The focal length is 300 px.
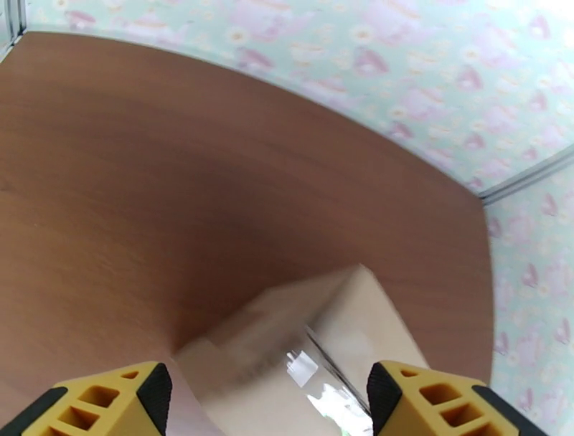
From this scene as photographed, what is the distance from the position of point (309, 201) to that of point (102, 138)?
10.72 inches

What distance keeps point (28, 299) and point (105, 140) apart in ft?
0.648

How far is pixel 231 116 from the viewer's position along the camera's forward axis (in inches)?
15.06

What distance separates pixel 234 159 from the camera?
1.194 ft

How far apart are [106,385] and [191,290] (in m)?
0.234

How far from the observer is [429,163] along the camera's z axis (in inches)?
22.43

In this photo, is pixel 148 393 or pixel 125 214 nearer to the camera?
pixel 148 393

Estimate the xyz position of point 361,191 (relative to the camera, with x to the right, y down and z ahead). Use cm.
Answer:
(13.5, -5.1, 44.4)

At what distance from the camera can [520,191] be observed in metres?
0.607

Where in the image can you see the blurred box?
[337, 323]

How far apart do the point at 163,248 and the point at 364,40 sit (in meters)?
0.401

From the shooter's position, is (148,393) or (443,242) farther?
(443,242)

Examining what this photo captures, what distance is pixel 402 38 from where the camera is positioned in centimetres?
35.6

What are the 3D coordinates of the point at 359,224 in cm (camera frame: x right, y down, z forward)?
(12.3, -0.2, 42.1)

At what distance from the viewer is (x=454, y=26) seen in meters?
0.304

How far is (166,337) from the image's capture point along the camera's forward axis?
10.64 inches

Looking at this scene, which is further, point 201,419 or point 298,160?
point 298,160

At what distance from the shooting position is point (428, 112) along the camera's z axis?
0.492 m

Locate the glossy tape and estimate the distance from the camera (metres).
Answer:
(316,366), 0.157 metres
